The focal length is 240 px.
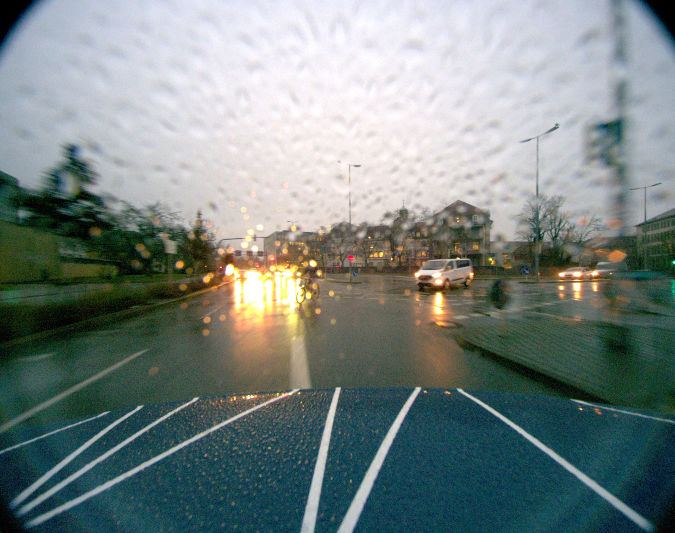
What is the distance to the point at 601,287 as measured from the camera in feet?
12.9

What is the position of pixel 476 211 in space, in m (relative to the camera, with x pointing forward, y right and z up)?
(70.67, 41.11, 17.15)

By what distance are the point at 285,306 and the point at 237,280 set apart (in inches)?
1102

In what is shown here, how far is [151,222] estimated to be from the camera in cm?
2382

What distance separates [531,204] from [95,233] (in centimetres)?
8632

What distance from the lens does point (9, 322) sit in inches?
213

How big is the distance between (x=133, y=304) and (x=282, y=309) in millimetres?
6039

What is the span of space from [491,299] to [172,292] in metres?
15.6

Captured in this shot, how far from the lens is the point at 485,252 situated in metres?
66.3

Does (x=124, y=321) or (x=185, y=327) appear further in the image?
(x=124, y=321)

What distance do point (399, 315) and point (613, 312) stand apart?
500 cm

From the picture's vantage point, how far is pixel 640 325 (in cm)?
366

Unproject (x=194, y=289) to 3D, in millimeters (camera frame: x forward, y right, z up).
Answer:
(17285, -10525, -1476)

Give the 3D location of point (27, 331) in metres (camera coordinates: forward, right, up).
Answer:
(5.60, -7.36, -1.47)

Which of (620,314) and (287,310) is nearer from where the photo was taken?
(620,314)

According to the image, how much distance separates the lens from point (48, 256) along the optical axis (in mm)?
27500

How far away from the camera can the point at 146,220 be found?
2377 cm

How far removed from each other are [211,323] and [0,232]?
29905 millimetres

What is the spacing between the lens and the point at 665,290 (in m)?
3.62

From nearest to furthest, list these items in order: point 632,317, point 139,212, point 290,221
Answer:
1. point 632,317
2. point 139,212
3. point 290,221

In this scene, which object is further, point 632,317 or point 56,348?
point 56,348

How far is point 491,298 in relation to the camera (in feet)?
14.5

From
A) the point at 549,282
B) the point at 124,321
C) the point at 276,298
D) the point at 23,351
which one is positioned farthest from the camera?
the point at 549,282
